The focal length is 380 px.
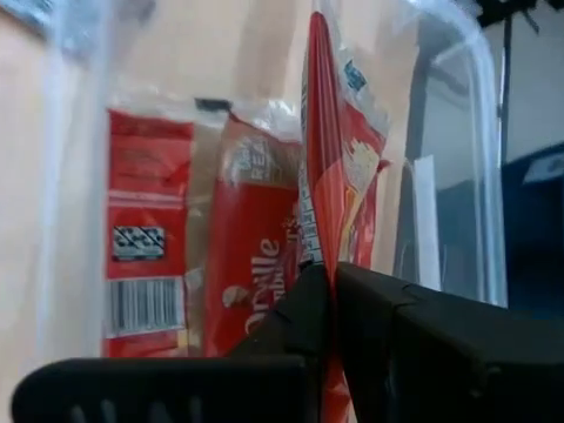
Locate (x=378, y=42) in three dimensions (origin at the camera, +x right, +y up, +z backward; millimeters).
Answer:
(99, 173, -387)

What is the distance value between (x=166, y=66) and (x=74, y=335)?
0.179m

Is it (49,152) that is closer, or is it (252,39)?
(49,152)

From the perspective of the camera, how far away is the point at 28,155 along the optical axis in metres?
0.211

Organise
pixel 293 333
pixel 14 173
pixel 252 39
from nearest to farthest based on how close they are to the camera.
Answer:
1. pixel 293 333
2. pixel 14 173
3. pixel 252 39

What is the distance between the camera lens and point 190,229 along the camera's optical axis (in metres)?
0.252

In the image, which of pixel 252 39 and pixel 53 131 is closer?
pixel 53 131

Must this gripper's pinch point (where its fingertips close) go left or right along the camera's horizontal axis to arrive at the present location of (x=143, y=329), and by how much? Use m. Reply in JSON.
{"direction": "left", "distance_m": 0.096}

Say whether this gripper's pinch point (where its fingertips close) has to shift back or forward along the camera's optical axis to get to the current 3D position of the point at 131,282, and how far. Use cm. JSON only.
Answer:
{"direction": "forward", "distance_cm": 12.2}

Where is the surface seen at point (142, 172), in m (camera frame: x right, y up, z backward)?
(-0.087, 0.025, -0.241)

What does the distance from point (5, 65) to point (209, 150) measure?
0.397 feet

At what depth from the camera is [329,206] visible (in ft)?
0.351

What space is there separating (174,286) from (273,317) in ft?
0.610

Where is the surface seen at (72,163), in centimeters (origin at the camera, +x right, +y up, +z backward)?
(-12.3, 2.8, -22.6)

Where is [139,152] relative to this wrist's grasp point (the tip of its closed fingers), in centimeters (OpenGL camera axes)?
(-10.2, 5.7, -13.2)

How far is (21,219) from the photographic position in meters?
0.208

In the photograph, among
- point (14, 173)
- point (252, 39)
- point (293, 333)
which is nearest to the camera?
point (293, 333)

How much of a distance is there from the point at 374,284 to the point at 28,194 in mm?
206

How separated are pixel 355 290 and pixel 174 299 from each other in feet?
0.599

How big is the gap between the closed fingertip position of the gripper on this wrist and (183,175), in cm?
17.1

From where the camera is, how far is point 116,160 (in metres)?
0.234

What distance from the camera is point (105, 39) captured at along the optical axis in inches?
9.39

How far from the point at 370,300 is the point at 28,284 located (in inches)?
8.04

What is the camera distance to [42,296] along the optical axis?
0.210m

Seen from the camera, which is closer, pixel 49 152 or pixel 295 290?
pixel 295 290

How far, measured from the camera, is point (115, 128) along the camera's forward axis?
236mm

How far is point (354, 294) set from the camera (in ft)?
0.274
